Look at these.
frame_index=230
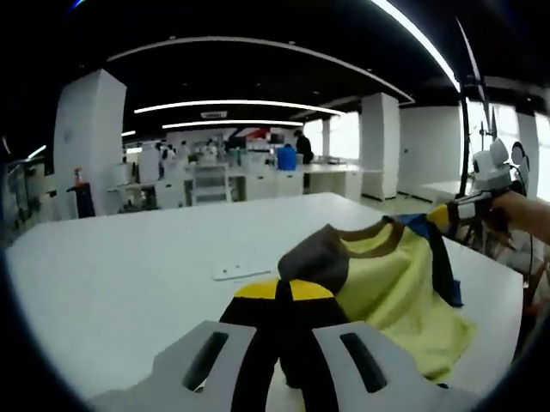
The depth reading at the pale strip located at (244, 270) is 0.39 m.
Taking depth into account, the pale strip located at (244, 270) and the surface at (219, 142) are 5.93 m apart.
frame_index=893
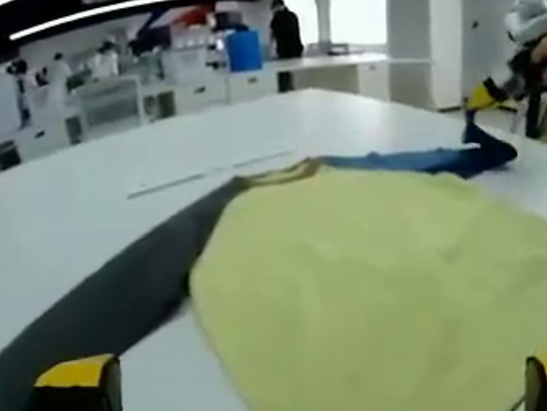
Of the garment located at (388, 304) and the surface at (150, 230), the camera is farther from the surface at (150, 230).
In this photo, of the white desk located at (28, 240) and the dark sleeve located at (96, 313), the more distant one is the white desk.
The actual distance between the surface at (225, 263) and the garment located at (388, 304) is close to 0.16 m.
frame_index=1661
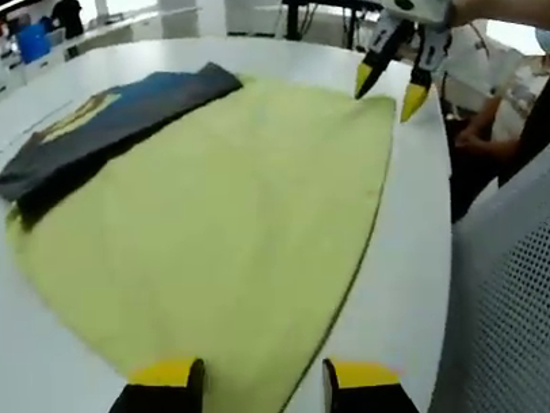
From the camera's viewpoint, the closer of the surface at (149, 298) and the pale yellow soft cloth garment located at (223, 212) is the surface at (149, 298).
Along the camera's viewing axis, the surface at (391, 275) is 0.16 m out.
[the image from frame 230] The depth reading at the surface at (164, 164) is 1.95 m.
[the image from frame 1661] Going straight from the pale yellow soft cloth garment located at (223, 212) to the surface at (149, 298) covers 0.07 m.
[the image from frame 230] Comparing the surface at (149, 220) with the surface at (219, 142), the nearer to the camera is the surface at (149, 220).
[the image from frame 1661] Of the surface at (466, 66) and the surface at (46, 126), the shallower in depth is the surface at (46, 126).
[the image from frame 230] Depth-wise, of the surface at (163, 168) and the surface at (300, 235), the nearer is the surface at (300, 235).
